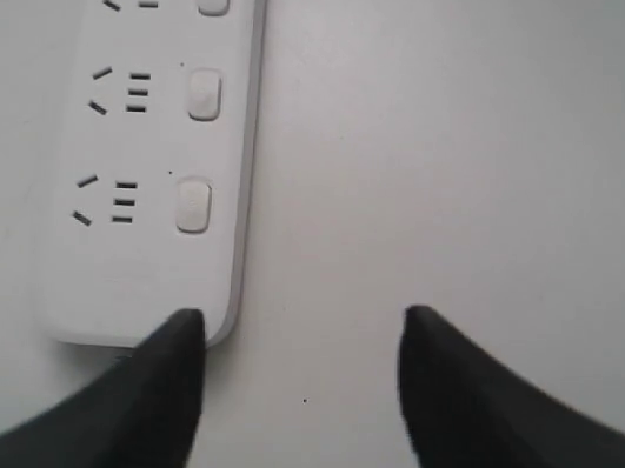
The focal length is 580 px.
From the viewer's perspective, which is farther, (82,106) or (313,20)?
(313,20)

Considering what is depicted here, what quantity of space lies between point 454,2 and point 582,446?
21.8 centimetres

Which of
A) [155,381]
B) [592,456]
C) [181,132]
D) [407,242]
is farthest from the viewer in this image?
[407,242]

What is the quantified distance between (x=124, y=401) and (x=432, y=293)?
6.48 inches

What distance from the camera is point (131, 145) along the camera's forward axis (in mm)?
211

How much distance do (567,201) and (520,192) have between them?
0.061 ft

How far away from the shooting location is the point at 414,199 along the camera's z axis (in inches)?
9.30

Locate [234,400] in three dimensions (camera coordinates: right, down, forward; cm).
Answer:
(-3.0, 6.4, 22.4)

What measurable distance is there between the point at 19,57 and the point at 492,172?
0.20m

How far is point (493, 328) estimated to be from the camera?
228 millimetres

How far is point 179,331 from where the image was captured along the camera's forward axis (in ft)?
0.36

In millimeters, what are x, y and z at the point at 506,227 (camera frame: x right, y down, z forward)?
(78, -3, 234)

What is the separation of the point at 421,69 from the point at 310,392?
0.14 meters

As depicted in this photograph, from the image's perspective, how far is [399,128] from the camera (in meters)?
0.24

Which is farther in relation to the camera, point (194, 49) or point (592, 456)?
point (194, 49)

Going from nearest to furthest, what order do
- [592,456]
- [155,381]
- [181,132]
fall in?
[592,456] → [155,381] → [181,132]

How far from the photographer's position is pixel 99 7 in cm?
22.0

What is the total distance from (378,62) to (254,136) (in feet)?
0.20

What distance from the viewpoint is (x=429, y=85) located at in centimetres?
24.4

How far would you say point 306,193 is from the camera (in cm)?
23.7

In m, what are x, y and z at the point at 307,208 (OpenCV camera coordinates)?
(-0.002, -0.010, 0.236)

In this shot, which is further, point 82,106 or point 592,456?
point 82,106

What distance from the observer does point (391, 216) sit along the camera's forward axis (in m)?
0.23
